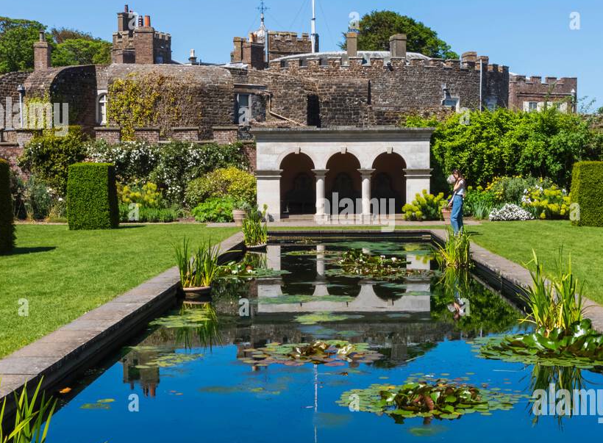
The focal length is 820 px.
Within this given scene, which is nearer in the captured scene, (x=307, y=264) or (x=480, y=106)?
(x=307, y=264)

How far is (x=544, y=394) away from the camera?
582cm

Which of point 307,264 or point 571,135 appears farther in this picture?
point 571,135

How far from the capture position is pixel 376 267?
12.8 meters

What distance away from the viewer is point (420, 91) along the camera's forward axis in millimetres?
38922

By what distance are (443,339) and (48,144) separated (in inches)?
906

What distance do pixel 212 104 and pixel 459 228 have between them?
21.9 meters

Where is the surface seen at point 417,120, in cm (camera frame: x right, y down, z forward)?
(424, -371, 2974)

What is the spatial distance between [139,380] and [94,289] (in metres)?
3.92

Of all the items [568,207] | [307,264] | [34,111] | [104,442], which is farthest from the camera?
[34,111]

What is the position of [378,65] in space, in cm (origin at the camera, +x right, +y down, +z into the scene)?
(365, -737, 3869)

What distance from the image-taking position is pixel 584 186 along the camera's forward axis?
20.0 metres

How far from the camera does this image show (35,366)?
18.9 ft

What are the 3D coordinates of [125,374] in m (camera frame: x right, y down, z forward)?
(-1.40, 1.22, 6.59)

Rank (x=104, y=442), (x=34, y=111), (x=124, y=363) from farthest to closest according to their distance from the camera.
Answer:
(x=34, y=111), (x=124, y=363), (x=104, y=442)

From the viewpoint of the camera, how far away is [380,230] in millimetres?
20121

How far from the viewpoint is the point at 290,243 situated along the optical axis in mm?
18361

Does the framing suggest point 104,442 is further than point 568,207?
No

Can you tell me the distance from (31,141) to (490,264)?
20420 millimetres

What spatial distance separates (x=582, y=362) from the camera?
653 cm

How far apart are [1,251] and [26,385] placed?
989 centimetres

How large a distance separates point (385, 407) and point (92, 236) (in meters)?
14.3

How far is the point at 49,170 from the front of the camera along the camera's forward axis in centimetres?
2825
